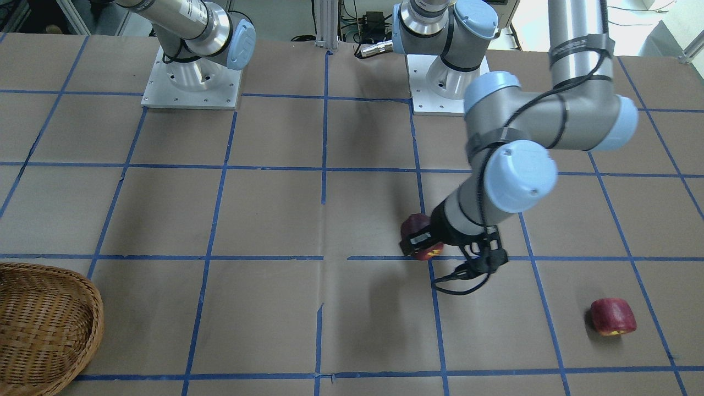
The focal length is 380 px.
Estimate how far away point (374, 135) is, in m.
1.037
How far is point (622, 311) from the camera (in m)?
0.751
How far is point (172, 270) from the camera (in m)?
0.825
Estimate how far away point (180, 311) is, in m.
0.782
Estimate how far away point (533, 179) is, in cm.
43.0
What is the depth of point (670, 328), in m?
0.811
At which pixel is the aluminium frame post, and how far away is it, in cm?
(326, 10), 108.7 cm
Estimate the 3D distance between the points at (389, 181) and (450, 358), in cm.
42.6
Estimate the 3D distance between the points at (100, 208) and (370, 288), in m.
0.648
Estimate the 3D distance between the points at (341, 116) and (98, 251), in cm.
66.5
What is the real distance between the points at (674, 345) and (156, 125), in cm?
131.1
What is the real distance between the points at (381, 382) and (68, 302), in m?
0.641
